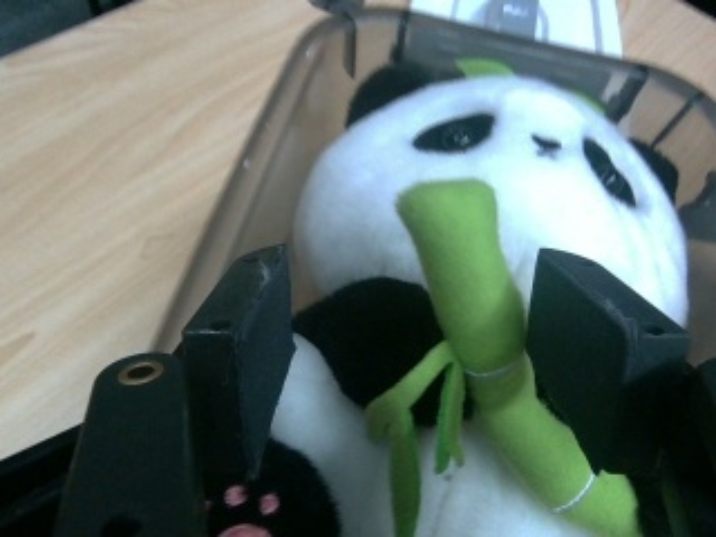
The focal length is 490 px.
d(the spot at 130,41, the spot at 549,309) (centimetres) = 37
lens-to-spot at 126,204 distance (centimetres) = 28
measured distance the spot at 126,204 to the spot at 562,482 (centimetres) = 27
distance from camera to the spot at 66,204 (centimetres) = 28
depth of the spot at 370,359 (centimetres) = 14
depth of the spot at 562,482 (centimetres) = 11
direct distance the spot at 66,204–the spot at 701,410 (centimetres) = 31
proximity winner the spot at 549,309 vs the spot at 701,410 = spot at 701,410
